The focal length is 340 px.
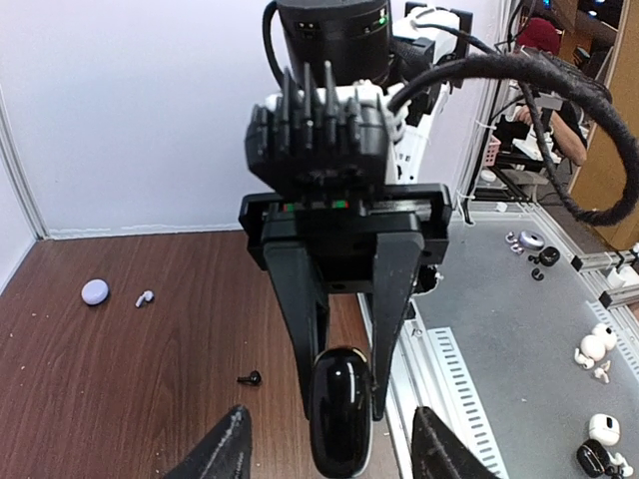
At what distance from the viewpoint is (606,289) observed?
1.813ft

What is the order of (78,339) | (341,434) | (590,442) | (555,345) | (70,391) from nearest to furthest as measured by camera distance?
(341,434)
(590,442)
(70,391)
(78,339)
(555,345)

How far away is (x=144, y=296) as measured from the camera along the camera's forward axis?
19.00 inches

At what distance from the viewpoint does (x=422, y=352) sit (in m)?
0.44

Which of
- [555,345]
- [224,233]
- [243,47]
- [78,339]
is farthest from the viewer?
[224,233]

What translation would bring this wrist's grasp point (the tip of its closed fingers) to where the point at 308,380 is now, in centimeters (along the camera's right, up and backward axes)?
(-0.9, 0.0, -3.7)

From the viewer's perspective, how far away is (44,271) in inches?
19.97

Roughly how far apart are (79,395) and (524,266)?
794 mm

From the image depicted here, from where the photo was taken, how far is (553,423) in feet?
1.14

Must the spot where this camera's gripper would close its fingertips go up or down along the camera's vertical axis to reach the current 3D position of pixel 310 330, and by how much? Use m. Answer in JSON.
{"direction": "up", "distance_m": 0.020}

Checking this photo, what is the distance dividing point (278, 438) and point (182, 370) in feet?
0.52

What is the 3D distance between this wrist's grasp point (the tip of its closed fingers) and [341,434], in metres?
0.02

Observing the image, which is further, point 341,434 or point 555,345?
point 555,345

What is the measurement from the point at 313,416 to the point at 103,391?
40.4 cm

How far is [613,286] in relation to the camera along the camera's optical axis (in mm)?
561

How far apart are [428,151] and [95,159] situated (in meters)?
0.69

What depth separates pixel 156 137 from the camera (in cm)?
55.3

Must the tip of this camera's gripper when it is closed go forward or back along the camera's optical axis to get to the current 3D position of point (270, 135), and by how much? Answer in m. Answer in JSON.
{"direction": "back", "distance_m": 0.021}

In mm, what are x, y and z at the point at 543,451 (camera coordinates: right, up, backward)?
(278, -259, -317)

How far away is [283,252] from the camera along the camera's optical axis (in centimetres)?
14.2

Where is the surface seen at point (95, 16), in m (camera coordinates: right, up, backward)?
(-0.403, 0.405, -0.388)

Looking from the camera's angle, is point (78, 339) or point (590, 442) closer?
point (590, 442)

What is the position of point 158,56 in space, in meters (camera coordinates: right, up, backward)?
(-0.292, 0.333, -0.462)

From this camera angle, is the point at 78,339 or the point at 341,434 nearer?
the point at 341,434

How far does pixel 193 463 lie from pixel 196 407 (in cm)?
36.0

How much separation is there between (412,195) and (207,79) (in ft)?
1.68

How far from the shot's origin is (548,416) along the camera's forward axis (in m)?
0.36
